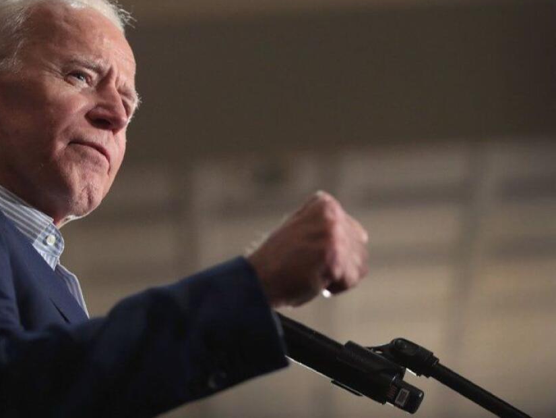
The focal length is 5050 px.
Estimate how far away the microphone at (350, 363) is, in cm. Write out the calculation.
Edge pixels: (281, 329), (422, 400)
Physical size across the line of sight ≈ 15.4 cm
Size in the image = sqrt((422 - 281)^2 + (400 - 329)^2) = 158 px
Distance from the camera = focal length * physical size / size in the image = 5050 * 15.4 / 158 = 492.2 cm
